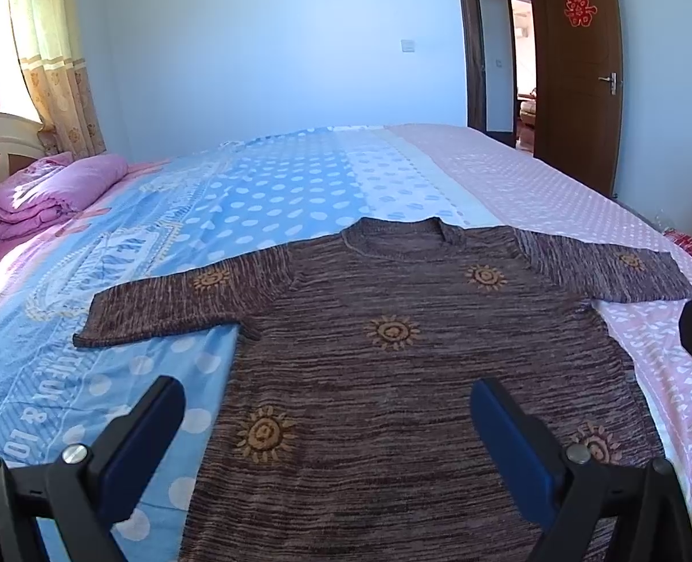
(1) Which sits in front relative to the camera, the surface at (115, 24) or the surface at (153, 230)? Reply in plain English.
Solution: The surface at (153, 230) is nearer the lens.
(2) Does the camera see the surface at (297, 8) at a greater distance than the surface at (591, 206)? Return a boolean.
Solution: true
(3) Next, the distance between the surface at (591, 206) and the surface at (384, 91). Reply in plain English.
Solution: Around 191 cm, point to point.
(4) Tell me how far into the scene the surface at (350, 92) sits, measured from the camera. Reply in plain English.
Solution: Around 211 cm.
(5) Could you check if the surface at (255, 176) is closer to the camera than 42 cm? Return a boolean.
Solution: false
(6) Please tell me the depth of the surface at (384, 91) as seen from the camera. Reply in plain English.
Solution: About 213 cm.
